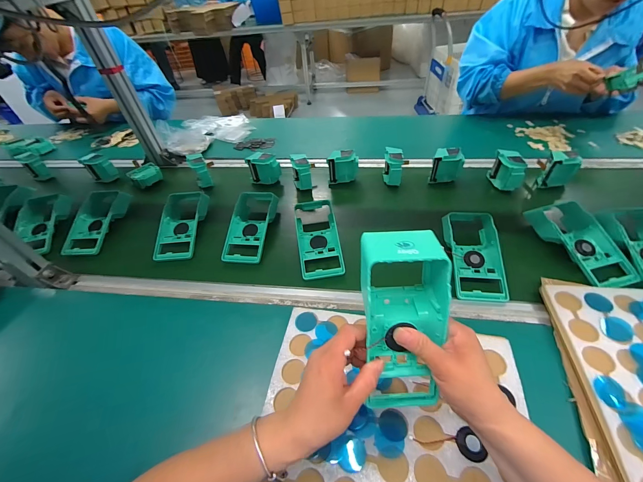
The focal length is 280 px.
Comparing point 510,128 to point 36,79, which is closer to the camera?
point 510,128

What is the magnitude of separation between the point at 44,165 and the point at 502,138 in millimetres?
1539

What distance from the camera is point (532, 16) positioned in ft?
2.678

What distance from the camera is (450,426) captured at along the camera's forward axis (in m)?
0.349

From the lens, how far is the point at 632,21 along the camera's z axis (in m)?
0.817

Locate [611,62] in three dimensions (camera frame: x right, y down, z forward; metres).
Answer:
(0.863, -0.531, 0.847)

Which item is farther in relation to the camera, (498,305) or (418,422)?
(498,305)

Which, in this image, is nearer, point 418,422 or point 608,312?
point 418,422

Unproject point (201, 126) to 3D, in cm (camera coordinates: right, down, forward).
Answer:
(-42.4, -40.2, 100.3)

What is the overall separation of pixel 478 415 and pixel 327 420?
134mm

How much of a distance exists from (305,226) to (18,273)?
0.594 metres

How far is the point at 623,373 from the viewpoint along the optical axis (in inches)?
14.57

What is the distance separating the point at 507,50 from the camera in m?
0.879

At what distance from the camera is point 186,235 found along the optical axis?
0.641 m

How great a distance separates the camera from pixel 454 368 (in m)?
0.264

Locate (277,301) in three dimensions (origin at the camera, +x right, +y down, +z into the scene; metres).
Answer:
(-0.078, 0.108, 0.508)

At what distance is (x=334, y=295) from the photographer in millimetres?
512

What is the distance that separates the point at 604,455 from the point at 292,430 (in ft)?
1.207

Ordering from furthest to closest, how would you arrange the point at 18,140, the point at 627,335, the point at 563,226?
the point at 18,140 → the point at 563,226 → the point at 627,335

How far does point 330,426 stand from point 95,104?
4.759 ft

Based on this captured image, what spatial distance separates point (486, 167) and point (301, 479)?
0.769 metres

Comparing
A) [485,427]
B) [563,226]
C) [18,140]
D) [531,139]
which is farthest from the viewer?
[18,140]

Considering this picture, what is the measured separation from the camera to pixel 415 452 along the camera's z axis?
1.092 feet
